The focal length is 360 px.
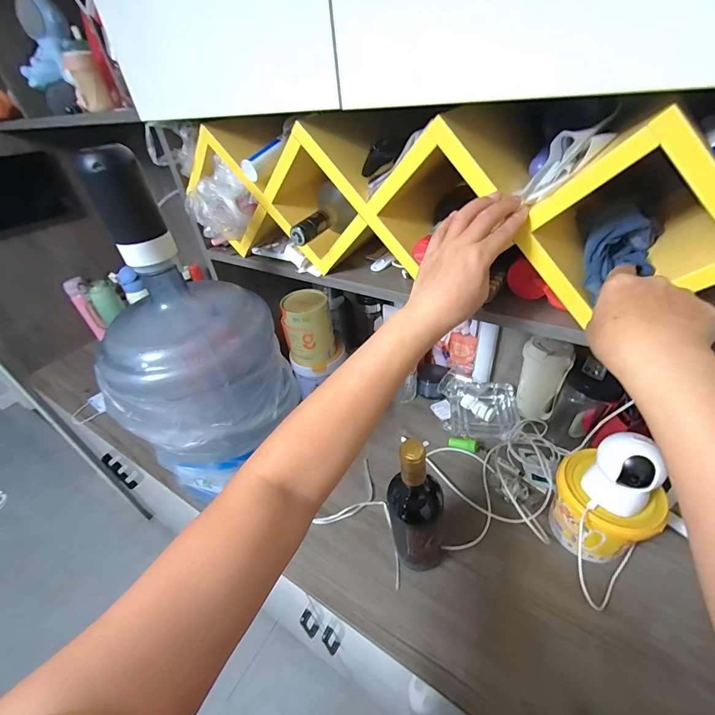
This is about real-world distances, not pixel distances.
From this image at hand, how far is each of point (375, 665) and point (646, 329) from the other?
1.372 meters

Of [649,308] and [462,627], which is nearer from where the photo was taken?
[649,308]

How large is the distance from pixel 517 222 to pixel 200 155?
497 mm

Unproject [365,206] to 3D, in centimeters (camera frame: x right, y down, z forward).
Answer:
(1.1, -19.2, 45.4)

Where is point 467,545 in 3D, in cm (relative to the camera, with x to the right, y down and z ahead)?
(18.2, 31.1, 58.8)

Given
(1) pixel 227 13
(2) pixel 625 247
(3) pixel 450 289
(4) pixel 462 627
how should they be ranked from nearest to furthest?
(3) pixel 450 289, (2) pixel 625 247, (4) pixel 462 627, (1) pixel 227 13

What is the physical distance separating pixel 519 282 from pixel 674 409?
0.264 m

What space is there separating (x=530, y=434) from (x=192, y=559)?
27.33 inches

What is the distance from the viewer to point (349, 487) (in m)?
0.707

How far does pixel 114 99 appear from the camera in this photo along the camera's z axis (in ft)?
2.182

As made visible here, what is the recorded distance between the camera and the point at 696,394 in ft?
0.690

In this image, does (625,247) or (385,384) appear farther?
(625,247)

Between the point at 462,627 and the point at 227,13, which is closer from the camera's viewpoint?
the point at 462,627

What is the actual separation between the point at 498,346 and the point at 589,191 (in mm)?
513

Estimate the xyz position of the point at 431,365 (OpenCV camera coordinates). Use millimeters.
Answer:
(190, 20, 913)

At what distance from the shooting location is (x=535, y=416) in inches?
29.39

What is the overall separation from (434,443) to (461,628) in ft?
1.065

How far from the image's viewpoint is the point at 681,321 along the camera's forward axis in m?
0.241

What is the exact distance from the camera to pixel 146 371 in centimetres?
44.7

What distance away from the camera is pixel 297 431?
309mm

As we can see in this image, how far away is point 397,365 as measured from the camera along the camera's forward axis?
326 millimetres

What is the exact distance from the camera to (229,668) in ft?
3.718

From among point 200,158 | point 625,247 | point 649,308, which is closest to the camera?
point 649,308
